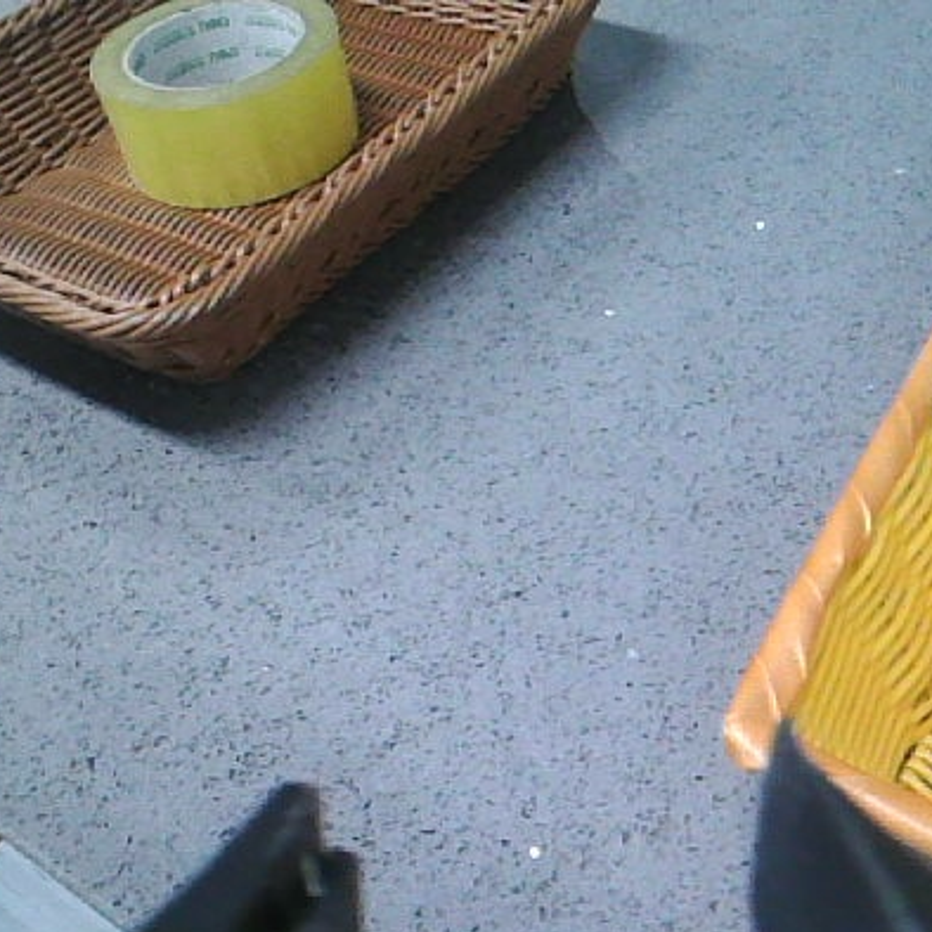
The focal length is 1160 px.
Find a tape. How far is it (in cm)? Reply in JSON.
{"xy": [225, 93], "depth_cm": 48.8}
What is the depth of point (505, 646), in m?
0.37
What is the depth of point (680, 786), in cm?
33.4
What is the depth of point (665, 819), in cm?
32.7
